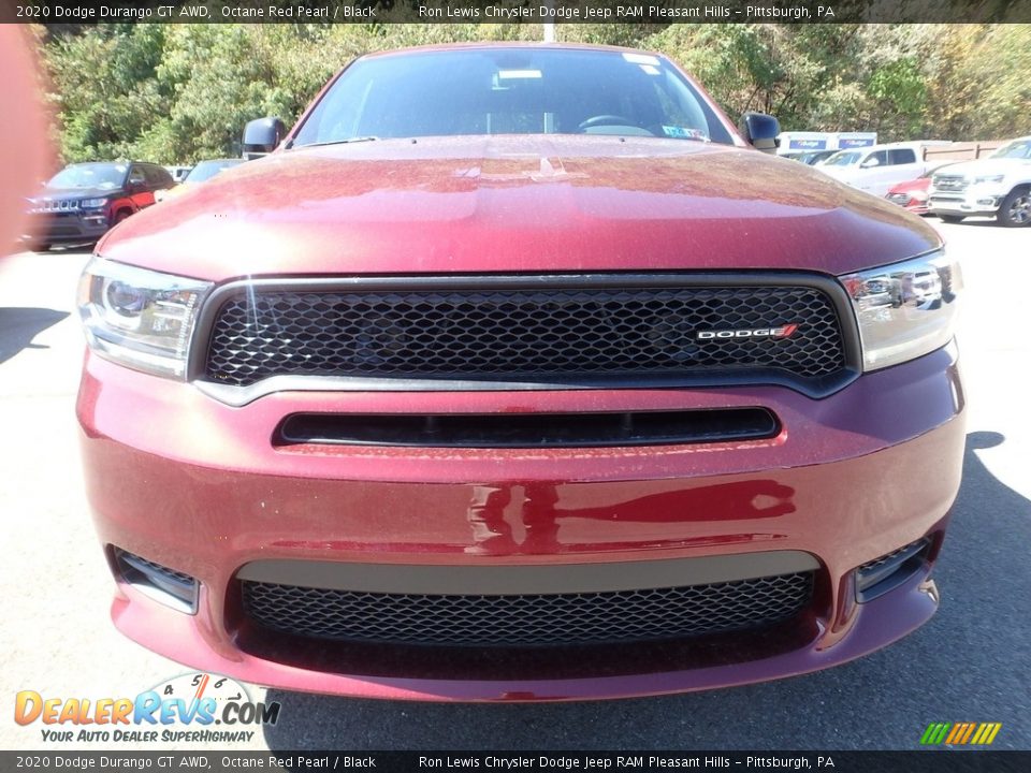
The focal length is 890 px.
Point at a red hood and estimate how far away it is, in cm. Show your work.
Position in the image: (519, 214)
Opposite edges: (100, 246), (918, 220)
Span in the image = √((918 - 100)² + (246 - 220)²) = 818 px
Real span ≈ 168.7 cm
Distance from the camera = focal length × real span / span in the image = 890 × 168.7 / 818 = 183.5 cm
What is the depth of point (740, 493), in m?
1.678
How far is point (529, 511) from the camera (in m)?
1.650
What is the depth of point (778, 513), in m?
1.702
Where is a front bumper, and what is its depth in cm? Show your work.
Position in the image: (600, 521)
Opposite edges: (98, 527), (942, 521)
Span in the image = √((942 - 98)² + (527 - 521)²) = 844 px
Real span ≈ 164.4 cm
Distance from the camera = focal length × real span / span in the image = 890 × 164.4 / 844 = 173.4 cm
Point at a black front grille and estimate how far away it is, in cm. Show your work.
Position in the image: (523, 335)
Opposite edges: (209, 339), (841, 331)
Span in the image = √((841 - 209)² + (339 - 331)²) = 632 px
Real span ≈ 123.5 cm
Distance from the camera = focal length × real span / span in the image = 890 × 123.5 / 632 = 173.9 cm
